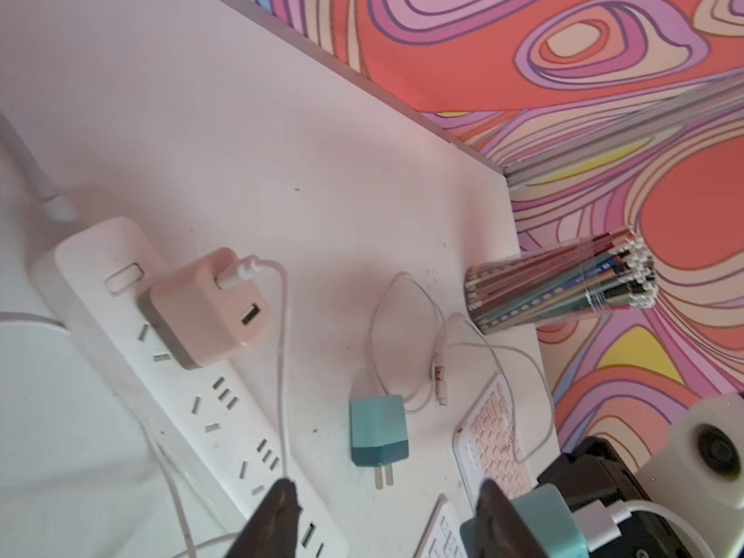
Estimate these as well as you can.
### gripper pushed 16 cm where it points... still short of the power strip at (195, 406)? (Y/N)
N.

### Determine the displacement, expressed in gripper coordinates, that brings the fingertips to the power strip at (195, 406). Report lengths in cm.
8.9 cm to the left / 5.7 cm down / 8.7 cm forward.

